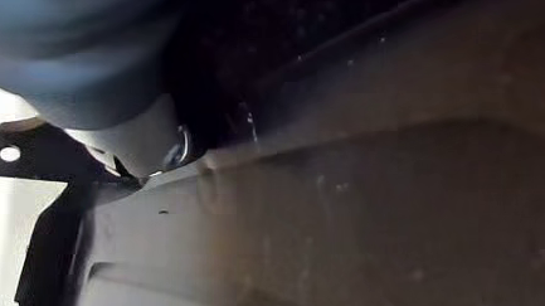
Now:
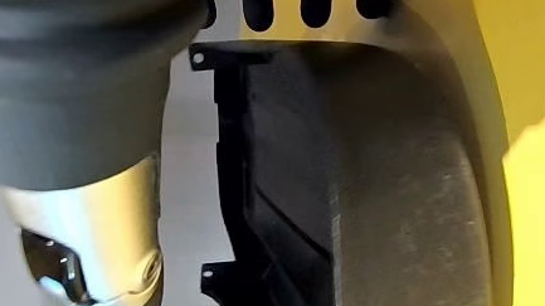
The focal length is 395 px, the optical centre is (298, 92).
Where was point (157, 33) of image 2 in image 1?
on the gripper
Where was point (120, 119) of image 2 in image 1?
on the gripper
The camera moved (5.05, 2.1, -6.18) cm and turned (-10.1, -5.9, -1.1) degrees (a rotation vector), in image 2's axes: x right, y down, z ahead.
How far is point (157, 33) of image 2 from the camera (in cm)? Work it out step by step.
In image 1: it moves with the camera, so can't triangulate
Depth ≈ 6.1 cm
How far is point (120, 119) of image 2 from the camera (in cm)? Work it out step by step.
In image 1: it moves with the camera, so can't triangulate
Depth ≈ 6.8 cm
